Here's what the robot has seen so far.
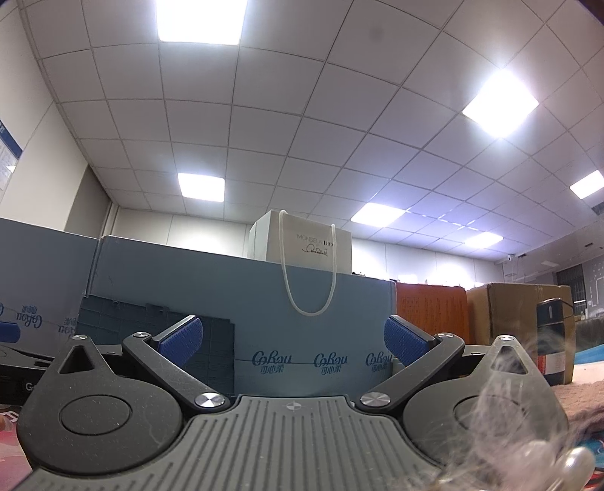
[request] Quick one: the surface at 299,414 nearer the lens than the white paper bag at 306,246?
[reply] Yep.
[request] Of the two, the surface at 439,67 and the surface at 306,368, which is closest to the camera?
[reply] surface at 306,368
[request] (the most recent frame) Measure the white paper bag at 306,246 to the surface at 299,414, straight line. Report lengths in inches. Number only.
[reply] 15.6
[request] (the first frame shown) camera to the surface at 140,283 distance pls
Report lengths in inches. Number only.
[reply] 12.8
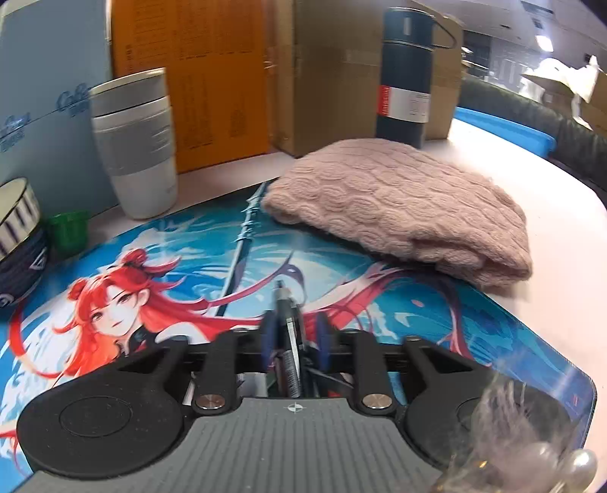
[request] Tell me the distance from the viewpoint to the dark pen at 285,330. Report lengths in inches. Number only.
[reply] 4.7
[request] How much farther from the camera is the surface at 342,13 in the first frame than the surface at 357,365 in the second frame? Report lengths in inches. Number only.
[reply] 45.4
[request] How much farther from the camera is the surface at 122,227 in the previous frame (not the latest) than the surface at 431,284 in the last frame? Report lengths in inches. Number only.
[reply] 138.6
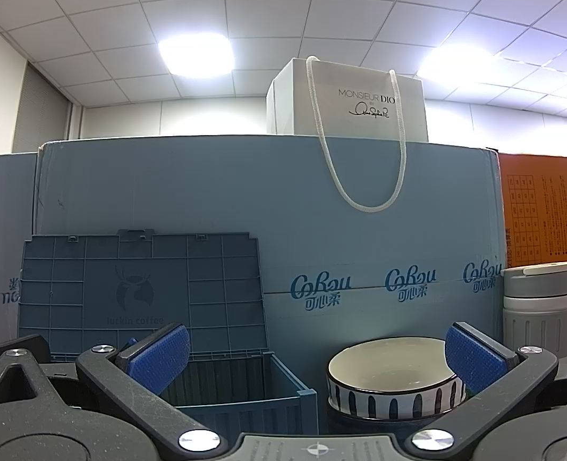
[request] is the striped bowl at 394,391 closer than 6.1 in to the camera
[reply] Nope.
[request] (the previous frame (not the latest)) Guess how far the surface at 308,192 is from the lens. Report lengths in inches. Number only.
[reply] 9.2
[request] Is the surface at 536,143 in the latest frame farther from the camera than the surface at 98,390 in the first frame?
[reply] Yep.
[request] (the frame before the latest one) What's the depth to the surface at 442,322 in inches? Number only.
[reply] 6.6
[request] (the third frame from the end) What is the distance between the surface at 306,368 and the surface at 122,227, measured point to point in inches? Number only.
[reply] 167.8
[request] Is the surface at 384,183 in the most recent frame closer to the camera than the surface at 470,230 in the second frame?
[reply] Nope.
